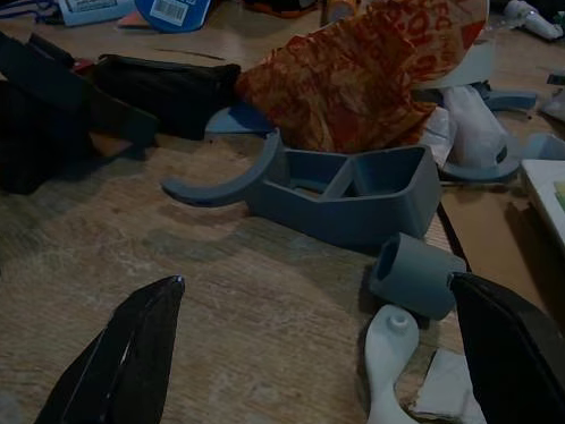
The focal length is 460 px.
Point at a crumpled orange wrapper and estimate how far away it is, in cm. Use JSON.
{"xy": [373, 65], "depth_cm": 24.8}
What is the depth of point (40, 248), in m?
0.228
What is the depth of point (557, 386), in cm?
6.8
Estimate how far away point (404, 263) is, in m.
0.172
